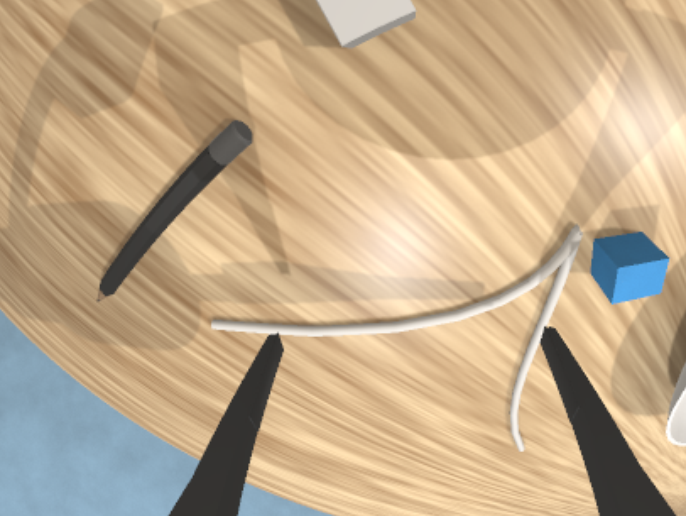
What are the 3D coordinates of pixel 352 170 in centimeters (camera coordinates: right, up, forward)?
(0.3, 3.2, 12.7)

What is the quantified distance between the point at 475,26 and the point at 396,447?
0.24 metres

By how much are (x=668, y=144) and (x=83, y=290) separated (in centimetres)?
31.7

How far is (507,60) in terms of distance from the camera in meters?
0.10

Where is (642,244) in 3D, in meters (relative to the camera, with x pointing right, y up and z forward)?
(0.121, 0.007, 0.108)

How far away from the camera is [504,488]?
252mm

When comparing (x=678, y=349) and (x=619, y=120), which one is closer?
(x=619, y=120)

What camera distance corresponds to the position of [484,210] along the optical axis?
0.13 metres

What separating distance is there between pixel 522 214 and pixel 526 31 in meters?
0.07

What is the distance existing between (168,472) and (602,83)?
54.5 cm

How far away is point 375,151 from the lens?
12.2 centimetres

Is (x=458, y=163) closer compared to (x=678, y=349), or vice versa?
(x=458, y=163)

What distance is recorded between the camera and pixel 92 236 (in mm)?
165

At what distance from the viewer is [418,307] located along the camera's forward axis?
15.4 centimetres

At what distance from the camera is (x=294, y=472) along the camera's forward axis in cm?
26.7

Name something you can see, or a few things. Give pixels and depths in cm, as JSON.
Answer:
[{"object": "pencil", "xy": [176, 202], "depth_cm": 13.4}, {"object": "block", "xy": [627, 266], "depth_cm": 10.2}]

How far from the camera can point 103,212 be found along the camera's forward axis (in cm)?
15.5
